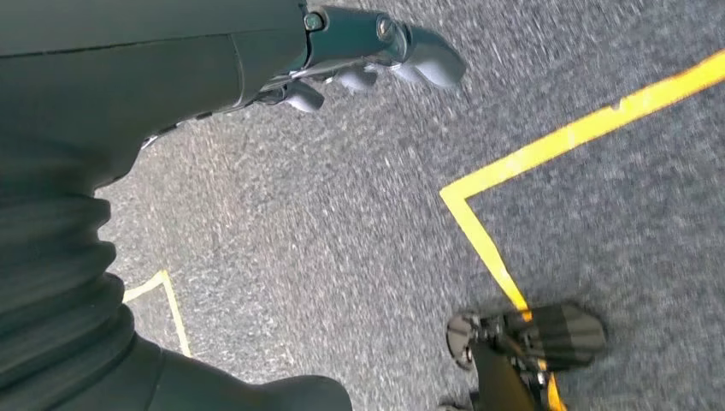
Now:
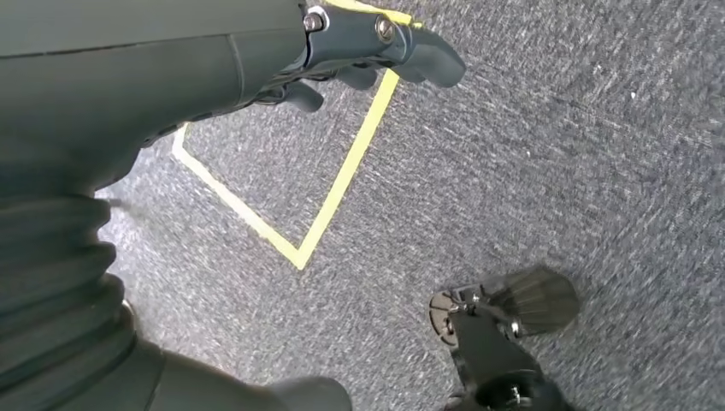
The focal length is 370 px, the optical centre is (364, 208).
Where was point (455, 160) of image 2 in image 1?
hidden
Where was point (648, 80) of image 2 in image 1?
hidden
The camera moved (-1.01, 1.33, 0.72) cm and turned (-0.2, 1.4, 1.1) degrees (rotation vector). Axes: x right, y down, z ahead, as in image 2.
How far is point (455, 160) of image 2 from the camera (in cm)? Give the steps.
In image 1: hidden, so can't triangulate
Depth by eye: about 54.3 cm
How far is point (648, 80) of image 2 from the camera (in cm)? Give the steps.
In image 1: hidden, so can't triangulate
Depth by eye: about 42.2 cm
